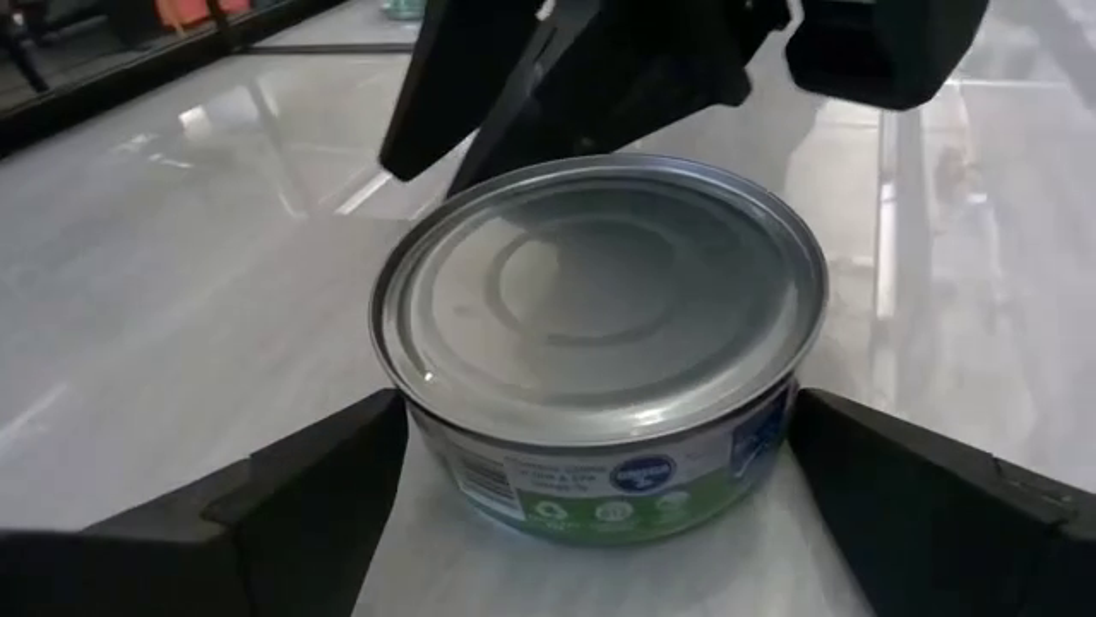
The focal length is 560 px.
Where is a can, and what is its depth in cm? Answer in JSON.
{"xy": [600, 307], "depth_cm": 9.4}
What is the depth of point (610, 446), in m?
0.076
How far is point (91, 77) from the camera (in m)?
0.338
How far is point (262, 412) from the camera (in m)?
0.134
